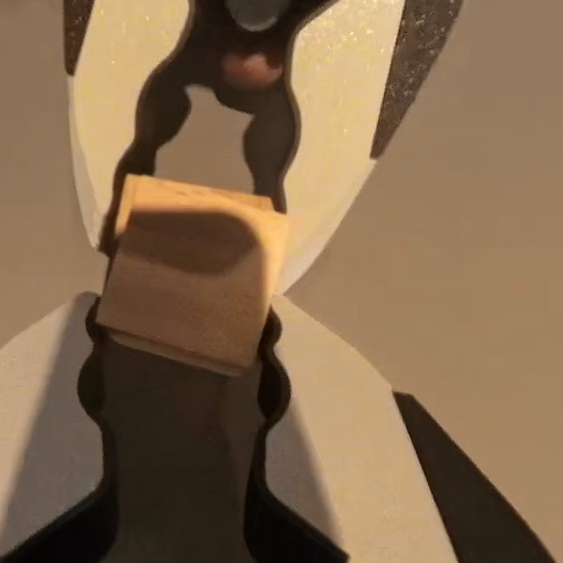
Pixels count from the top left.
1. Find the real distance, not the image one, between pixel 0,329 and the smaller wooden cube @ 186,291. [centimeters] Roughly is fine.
12 centimeters.
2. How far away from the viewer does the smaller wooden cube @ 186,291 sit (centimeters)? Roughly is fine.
11 centimeters.
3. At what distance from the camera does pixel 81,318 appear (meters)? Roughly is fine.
0.10 meters.
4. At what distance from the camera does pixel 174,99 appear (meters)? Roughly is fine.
0.22 meters.
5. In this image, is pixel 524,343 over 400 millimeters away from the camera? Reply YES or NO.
NO.
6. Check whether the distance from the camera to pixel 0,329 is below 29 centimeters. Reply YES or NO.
YES.
